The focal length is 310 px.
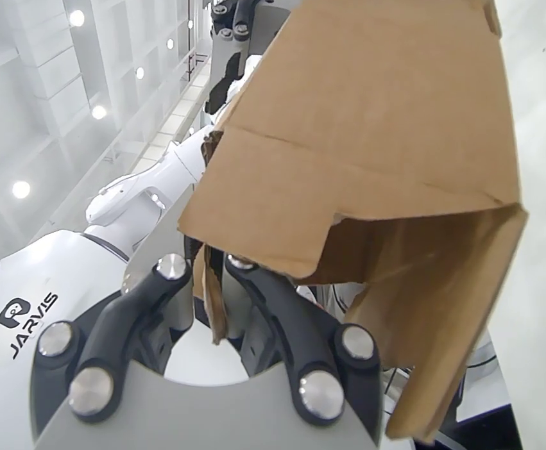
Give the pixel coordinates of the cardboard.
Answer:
(382, 111)

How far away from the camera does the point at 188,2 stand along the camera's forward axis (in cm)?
589.2

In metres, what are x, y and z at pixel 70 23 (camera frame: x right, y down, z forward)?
(-2.973, -2.960, 3.679)

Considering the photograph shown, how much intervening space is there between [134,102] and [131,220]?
19.334ft

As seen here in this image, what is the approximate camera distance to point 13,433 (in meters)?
0.275

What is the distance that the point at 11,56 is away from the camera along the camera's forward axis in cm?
310.4

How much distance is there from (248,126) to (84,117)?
5.489 meters

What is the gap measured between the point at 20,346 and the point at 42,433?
33.0cm

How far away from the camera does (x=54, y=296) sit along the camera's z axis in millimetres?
322

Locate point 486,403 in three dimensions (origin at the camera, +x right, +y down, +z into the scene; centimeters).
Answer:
(42.5, 35.6, 70.1)

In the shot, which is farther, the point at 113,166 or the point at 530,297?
the point at 113,166

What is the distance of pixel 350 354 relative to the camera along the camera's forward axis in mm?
74

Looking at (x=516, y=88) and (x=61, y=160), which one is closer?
(x=516, y=88)

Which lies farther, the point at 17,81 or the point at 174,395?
the point at 17,81

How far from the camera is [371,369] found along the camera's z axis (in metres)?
0.073

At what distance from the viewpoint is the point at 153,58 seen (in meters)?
5.483

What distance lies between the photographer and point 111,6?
13.390 feet
